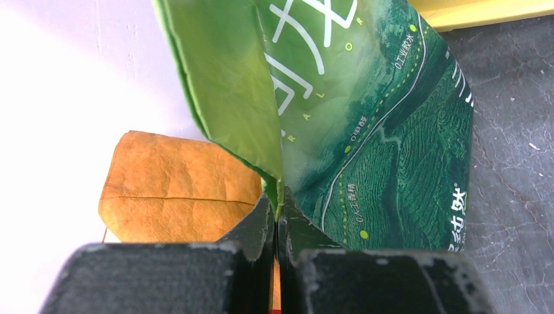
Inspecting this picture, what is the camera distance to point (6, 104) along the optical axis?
412 millimetres

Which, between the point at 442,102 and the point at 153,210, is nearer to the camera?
the point at 442,102

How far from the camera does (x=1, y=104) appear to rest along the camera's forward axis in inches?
16.12

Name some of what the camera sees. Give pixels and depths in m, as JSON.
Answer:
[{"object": "bag", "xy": [392, 131], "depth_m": 0.187}]

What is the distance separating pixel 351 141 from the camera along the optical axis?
0.574ft

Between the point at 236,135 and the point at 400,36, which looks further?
the point at 400,36

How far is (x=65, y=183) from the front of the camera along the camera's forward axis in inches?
17.41

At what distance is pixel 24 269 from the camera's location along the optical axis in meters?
0.403

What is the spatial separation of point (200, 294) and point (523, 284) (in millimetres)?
307

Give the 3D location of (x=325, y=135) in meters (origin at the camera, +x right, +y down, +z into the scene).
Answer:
(0.025, -0.013, 0.164)

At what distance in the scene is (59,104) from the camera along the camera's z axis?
0.450 meters

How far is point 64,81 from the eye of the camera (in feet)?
1.500

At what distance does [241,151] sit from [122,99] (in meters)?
0.494

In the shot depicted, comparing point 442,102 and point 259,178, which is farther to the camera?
point 259,178

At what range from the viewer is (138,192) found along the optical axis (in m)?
0.291

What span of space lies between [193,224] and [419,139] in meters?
0.223

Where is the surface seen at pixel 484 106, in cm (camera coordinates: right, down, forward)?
(18.1, -4.5, 25.0)

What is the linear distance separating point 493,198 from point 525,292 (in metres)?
0.079
